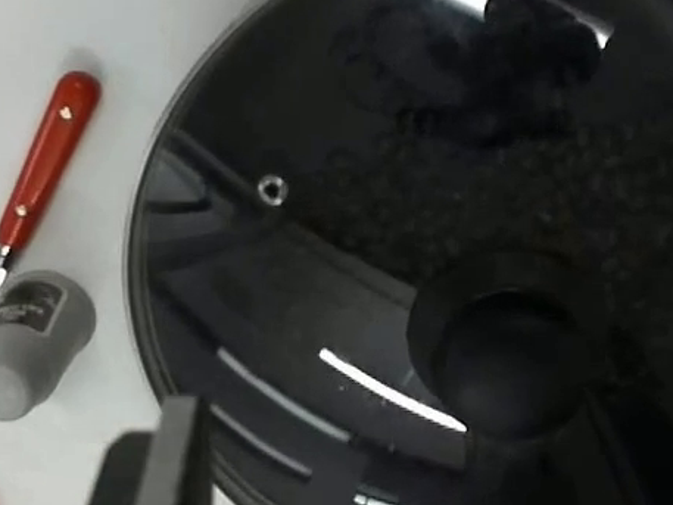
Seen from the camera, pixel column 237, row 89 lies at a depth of 363 mm.
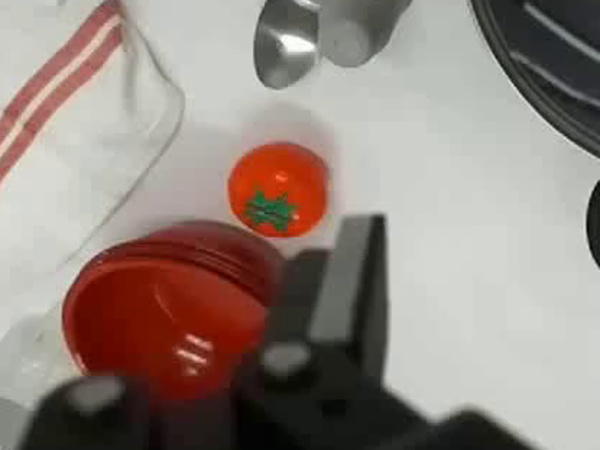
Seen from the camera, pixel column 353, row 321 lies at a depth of 127 mm.
